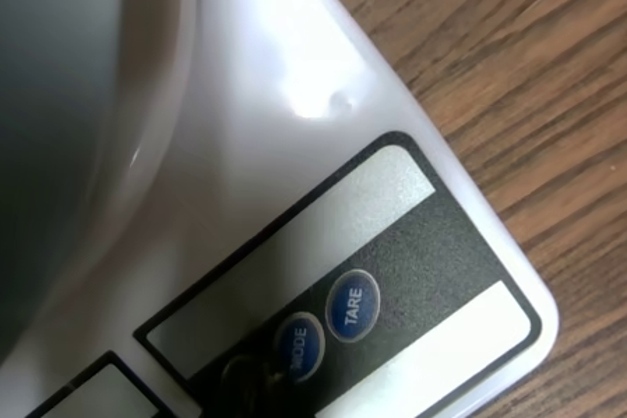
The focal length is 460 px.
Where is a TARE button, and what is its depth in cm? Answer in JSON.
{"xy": [353, 298], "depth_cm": 9.3}
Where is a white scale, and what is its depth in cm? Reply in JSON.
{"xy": [288, 185], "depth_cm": 8.8}
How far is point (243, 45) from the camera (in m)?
0.084
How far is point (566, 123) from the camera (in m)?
0.105
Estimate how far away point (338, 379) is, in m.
0.097
